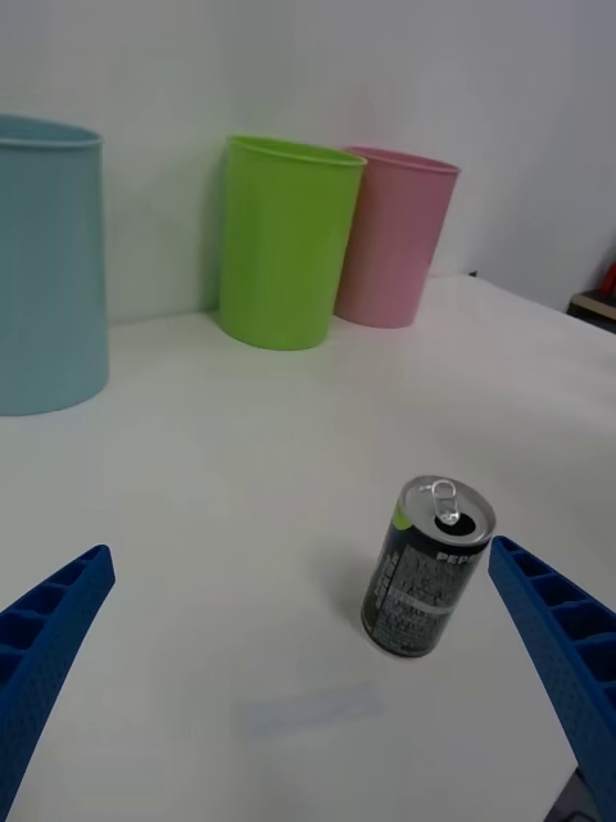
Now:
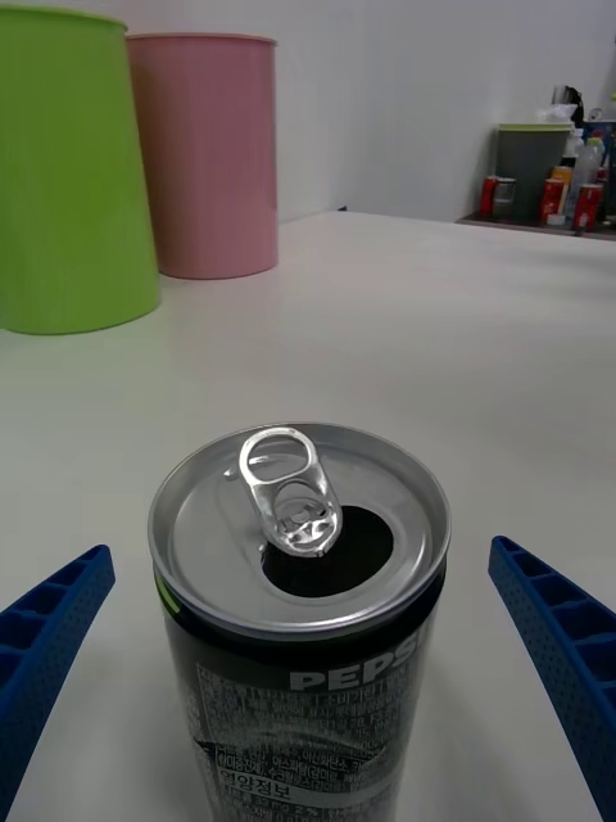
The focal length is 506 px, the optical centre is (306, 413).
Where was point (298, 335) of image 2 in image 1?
[422, 392]
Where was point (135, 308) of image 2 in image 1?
[313, 341]
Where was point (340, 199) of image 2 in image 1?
[474, 264]
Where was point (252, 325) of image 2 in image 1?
[391, 375]
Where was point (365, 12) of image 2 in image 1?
[539, 121]
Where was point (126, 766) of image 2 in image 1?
[324, 594]
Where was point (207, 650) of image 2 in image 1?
[414, 540]
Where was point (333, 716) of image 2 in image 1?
[443, 572]
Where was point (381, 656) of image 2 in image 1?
[465, 556]
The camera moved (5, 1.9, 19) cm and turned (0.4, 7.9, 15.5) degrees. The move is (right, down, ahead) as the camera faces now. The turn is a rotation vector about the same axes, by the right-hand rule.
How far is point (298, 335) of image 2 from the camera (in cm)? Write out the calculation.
Same point in image 1: (422, 392)
Lens distortion: small
With the camera's turn undone = (422, 392) rotated by (-0.4, -7.9, -15.5) degrees = (342, 376)
Shift in x = 342 − 298 = 44 px
Pixels from centre = 342 − 306 = 36 px
Depth = (focal length × move right − pixels from centre × move ahead) ÷ shift = (506 × 5 − 36 × 19) ÷ 44 = (2530 − 684) ÷ 44 = 1846 ÷ 44 = 42.0 cm
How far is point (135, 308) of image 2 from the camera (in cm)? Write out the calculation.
Same point in image 1: (313, 341)
Lens distortion: small
With the camera's turn undone = (313, 341) rotated by (-0.4, -7.9, -15.5) degrees = (224, 354)
Shift in x = 224 − 135 = 89 px
Pixels from centre = 224 − 306 = -82 px
Depth = (focal length × move right − pixels from centre × move ahead) ÷ shift = (506 × 5 − (-82) × 19) ÷ 89 = (2530 − (-1558)) ÷ 89 = 4088 ÷ 89 = 45.9 cm
